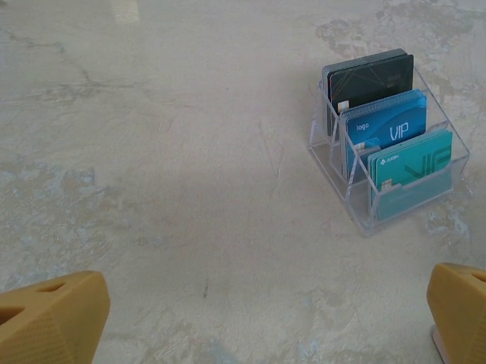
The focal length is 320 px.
After rotating the image 180 degrees, would the teal card at (414, 161) be shown lower than the black card at (372, 74)?
[A] yes
[B] no
=> B
When packing items in order from the camera's right side to its left side, would the gripper be packed before the blue card at (389, 124)?
[A] yes
[B] no
=> B
